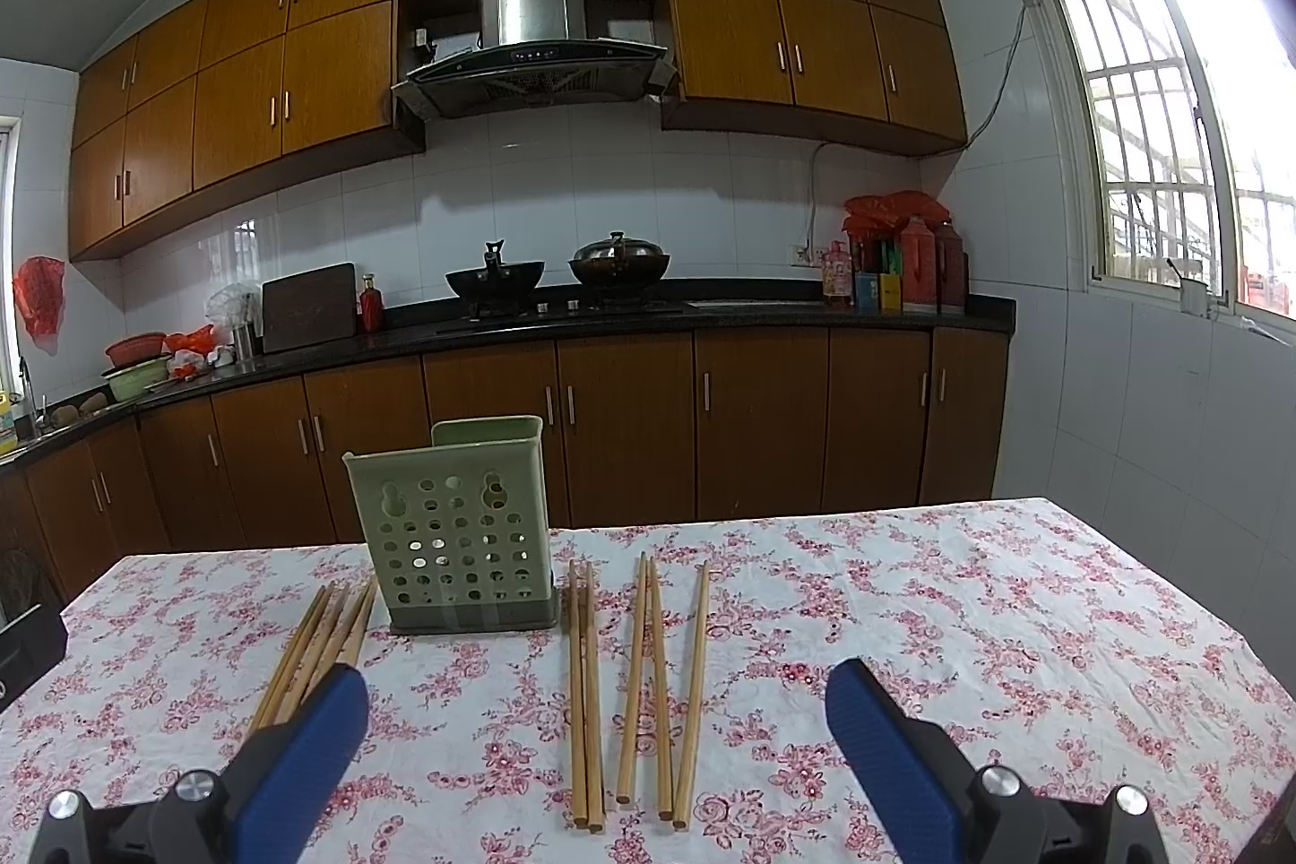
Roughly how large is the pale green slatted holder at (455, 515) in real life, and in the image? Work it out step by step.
True size ≈ 15.7 cm
Edges: (441, 422), (459, 632)
Size in pixels = √((459 − 441)² + (632 − 422)²) = 211 px
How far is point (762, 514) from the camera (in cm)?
168.3
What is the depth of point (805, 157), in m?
1.726
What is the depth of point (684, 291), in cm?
193.5
